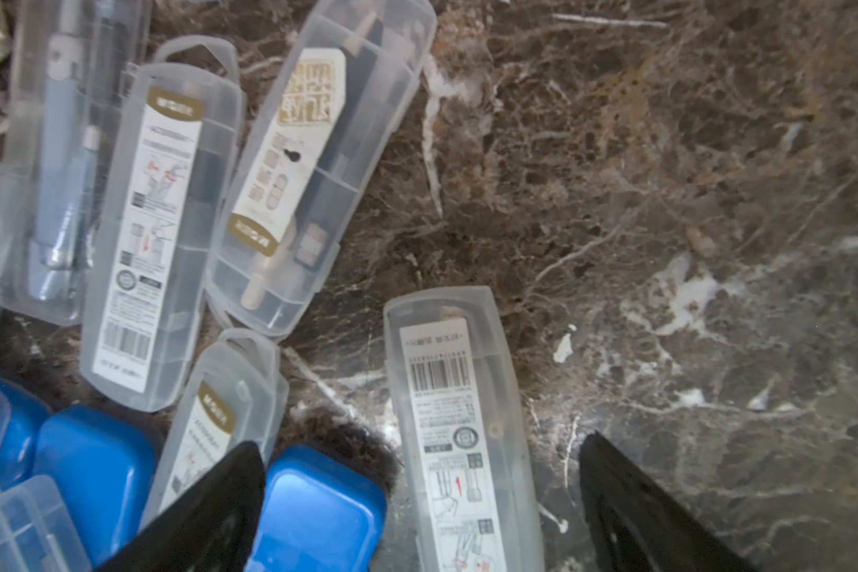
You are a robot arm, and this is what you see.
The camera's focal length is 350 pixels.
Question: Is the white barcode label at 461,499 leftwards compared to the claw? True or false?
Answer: false

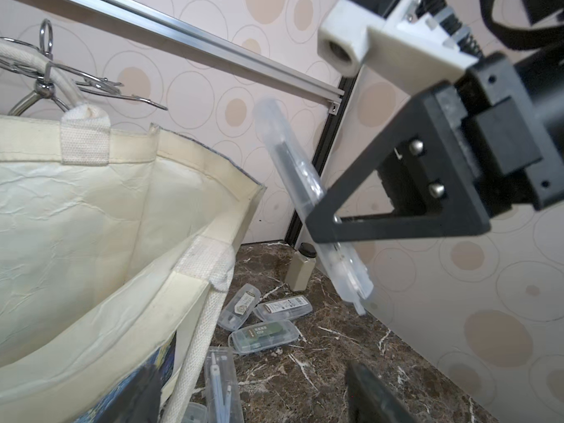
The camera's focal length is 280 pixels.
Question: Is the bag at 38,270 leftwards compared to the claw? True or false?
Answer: true

